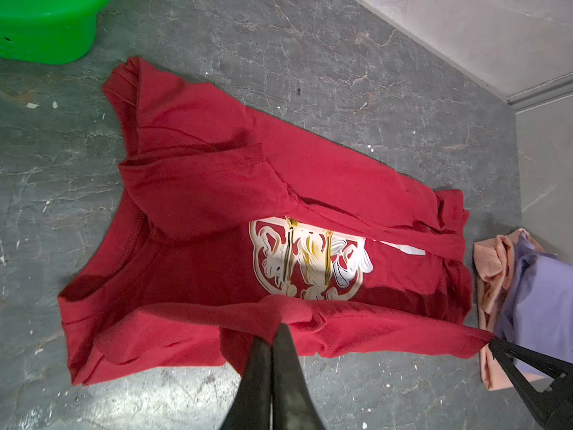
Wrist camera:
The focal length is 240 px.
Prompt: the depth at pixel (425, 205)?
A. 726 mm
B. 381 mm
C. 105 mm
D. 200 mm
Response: B

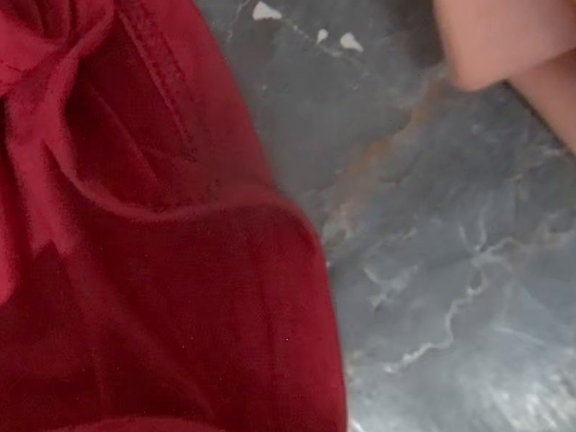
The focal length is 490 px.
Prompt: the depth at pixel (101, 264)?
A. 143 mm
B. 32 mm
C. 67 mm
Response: A

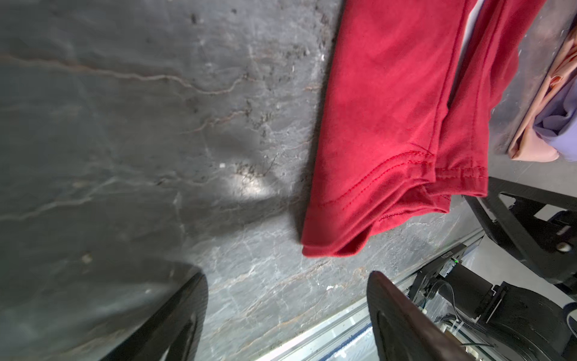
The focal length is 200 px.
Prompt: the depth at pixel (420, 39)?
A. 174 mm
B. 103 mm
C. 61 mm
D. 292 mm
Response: B

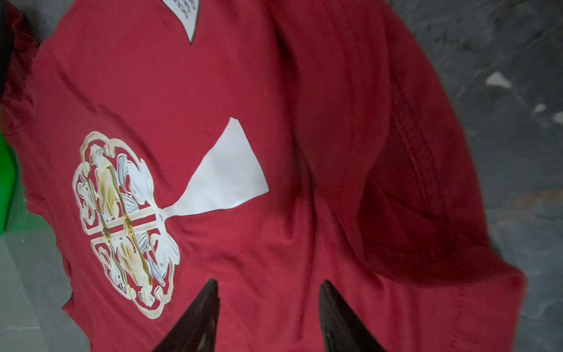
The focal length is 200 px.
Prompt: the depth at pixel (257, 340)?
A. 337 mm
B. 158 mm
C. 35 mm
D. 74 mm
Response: B

